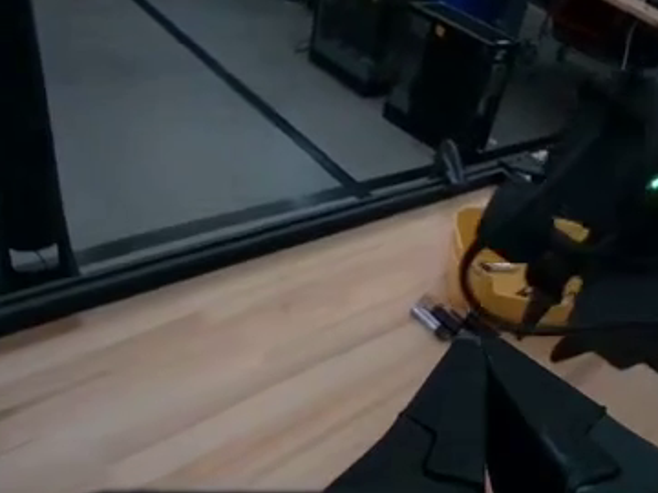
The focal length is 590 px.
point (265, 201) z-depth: 208 centimeters
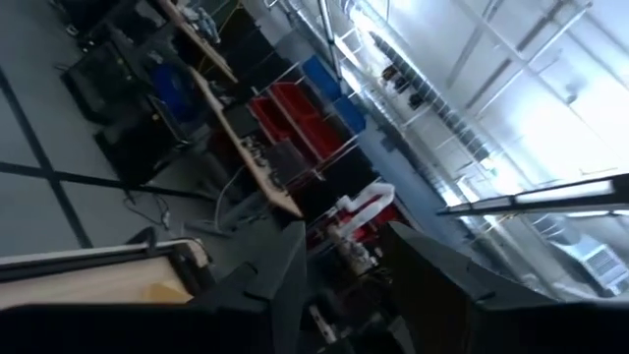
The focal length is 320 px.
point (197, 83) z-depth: 305 centimeters
